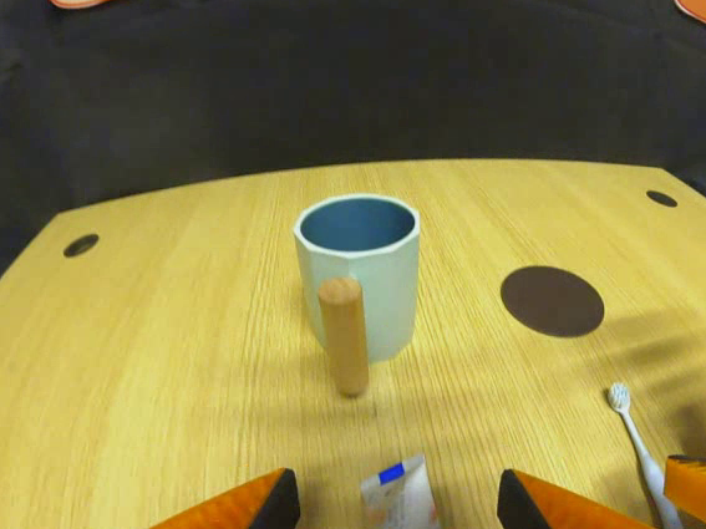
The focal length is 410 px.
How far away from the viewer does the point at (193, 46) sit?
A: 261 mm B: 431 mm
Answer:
B
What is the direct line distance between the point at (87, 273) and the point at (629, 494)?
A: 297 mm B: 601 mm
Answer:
B
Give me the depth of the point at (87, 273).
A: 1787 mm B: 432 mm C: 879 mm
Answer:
B
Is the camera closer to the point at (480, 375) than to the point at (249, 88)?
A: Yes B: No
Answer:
A
